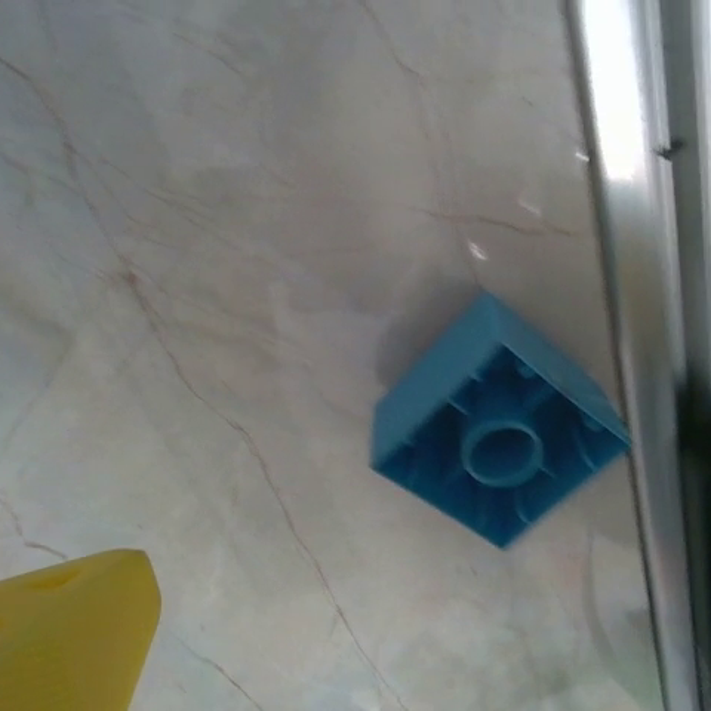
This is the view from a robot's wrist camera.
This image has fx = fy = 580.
The camera sees the metal side rail @ (634,296) at a depth of 11cm.
The end effector points straight at the metal side rail @ (634,296) after shifting 4cm to the right and 3cm up.
The lateral shift required before the jaws line up with the upside-down blue brick @ (501,437) is 1cm to the right.
